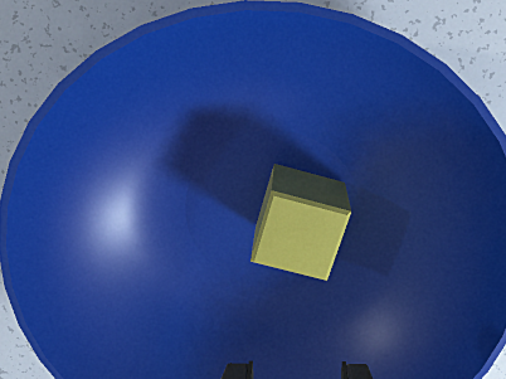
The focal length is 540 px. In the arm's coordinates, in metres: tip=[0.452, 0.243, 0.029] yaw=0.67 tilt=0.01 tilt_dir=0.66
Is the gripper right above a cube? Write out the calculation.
Cube: at (301, 222)
Spot straight below the gripper: (296, 232)
Gap right in the image ≈ 0.002 m
Gap up in the image ≈ 0.004 m
Image right, in the arm's axes = (cos(yaw), sin(yaw)) = (cos(0.67), sin(0.67)) = (0.784, 0.621)
Image up, in the arm's axes = (-sin(yaw), cos(yaw)) = (-0.621, 0.784)
Move = gap right × image right + gap up × image up = 0.002 × (0.784, 0.621) + 0.004 × (-0.621, 0.784) = (-0.001, 0.004) m
New position = tip + move = (0.452, 0.243) + (-0.001, 0.004) = (0.451, 0.247) m
Distance to move = √((-0.001)² + 0.004²) = 0.004 m
Lined up (within 0.02 m)? 0.004 < 0.02, so yes
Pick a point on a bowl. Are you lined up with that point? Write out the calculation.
Bowl: at (189, 185)
Spot straight below the gripper: (296, 232)
Gap right in the image ≈ -0.049 m
Gap up in the image ≈ 0.006 m
Image right, in the arm's axes = (cos(yaw), sin(yaw)) = (cos(0.67), sin(0.67)) = (0.784, 0.621)
Image up, in the arm's axes = (-sin(yaw), cos(yaw)) = (-0.621, 0.784)
Move = gap right × image right + gap up × image up = -0.049 × (0.784, 0.621) + 0.006 × (-0.621, 0.784) = (-0.042, -0.026) m
New position = tip + move = (0.452, 0.243) + (-0.042, -0.026) = (0.410, 0.217) m
Distance to move = √((-0.042)² + (-0.026)²) = 0.049 m
Lined up (within 0.02 m)? 0.049 ≥ 0.02, so no
